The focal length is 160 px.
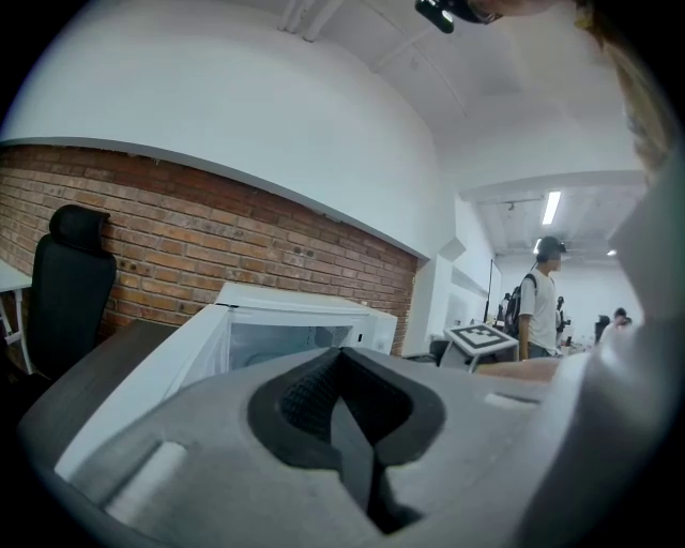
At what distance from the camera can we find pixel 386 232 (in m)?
1.012

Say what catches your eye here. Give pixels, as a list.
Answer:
- person [541, 299]

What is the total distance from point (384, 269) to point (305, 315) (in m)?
0.984

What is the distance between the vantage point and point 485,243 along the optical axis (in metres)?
3.088

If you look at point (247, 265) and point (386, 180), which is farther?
point (386, 180)

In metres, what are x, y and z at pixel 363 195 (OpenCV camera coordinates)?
(0.123, -0.449, 0.888)

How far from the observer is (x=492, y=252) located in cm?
374.3

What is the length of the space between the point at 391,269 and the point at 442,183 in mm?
1071

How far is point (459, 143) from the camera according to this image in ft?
4.232

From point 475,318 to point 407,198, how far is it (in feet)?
13.442

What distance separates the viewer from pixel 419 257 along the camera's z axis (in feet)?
4.524

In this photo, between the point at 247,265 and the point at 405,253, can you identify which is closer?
the point at 247,265

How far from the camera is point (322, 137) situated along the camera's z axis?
720 millimetres

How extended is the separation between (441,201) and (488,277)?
358.8 cm

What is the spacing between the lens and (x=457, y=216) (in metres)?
1.258

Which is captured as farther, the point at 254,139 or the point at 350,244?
the point at 350,244

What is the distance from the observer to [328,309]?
0.363 metres

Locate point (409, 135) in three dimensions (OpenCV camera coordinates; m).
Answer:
(0.639, -1.306, 1.204)
